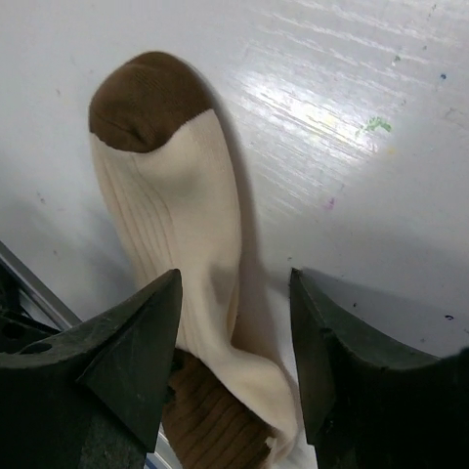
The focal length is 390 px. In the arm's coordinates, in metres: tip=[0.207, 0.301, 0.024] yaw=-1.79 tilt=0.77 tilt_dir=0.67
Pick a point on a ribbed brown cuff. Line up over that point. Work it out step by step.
Ribbed brown cuff: pixel (213, 432)
Where the gripper would land: (257, 264)
Gap right in the picture ~ -0.007 m
Gap up in the picture ~ -0.083 m
Picture right, in the arm's axes = (cos(yaw), sin(yaw)) = (cos(-1.79), sin(-1.79)) = (-0.217, -0.976)
Picture up, in the arm's axes = (-sin(yaw), cos(yaw)) = (0.976, -0.217)
Move = gap right * picture right + gap up * picture up = -0.007 * (-0.217, -0.976) + (-0.083) * (0.976, -0.217) = (-0.079, 0.025) m
New position = tip + move = (0.207, 0.301) + (-0.079, 0.025) = (0.128, 0.326) m
Length of the move = sqrt((-0.079)**2 + 0.025**2) = 0.083 m
Already lined up (within 0.02 m)? 0.083 >= 0.02, so no
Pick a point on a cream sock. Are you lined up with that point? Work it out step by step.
Cream sock: pixel (160, 156)
Where the gripper would land: (257, 264)
Gap right in the picture ~ -0.034 m
Gap up in the picture ~ 0.044 m
Picture right, in the arm's axes = (cos(yaw), sin(yaw)) = (cos(-1.79), sin(-1.79)) = (-0.217, -0.976)
Picture up, in the arm's axes = (-sin(yaw), cos(yaw)) = (0.976, -0.217)
Move = gap right * picture right + gap up * picture up = -0.034 * (-0.217, -0.976) + 0.044 * (0.976, -0.217) = (0.050, 0.024) m
New position = tip + move = (0.207, 0.301) + (0.050, 0.024) = (0.257, 0.325) m
Length of the move = sqrt(0.050**2 + 0.024**2) = 0.055 m
Lined up (within 0.02 m)? 0.055 >= 0.02, so no
